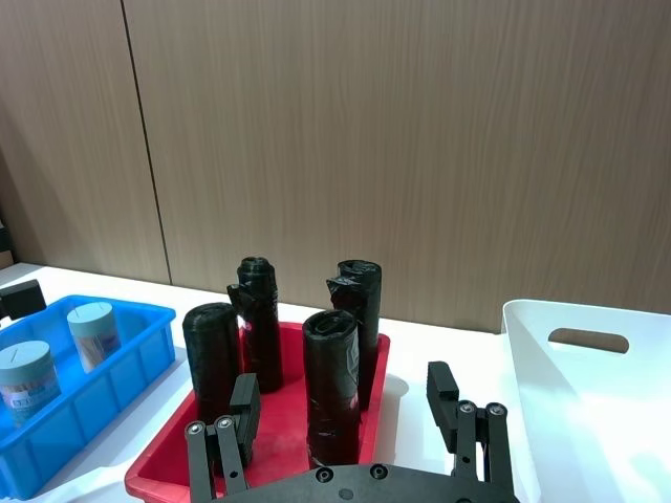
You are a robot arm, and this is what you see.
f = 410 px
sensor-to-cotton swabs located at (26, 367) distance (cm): 40.1
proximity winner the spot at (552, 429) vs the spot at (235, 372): spot at (235, 372)
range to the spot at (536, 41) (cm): 46.0
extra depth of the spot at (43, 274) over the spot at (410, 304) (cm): 17.8
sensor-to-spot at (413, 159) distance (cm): 55.2
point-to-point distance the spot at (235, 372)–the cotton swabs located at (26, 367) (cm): 22.1
